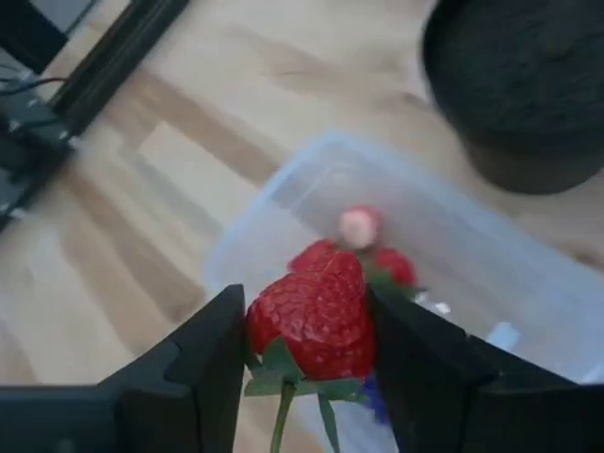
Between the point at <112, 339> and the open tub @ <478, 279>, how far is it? Around 0.293 meters.
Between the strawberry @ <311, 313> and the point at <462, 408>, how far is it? Around 0.037 meters.
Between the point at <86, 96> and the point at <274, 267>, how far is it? Around 0.336 meters.
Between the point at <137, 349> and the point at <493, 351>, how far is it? Around 0.320 meters.
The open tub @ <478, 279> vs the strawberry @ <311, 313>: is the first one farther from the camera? Yes.
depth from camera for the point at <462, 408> Around 0.062 meters.
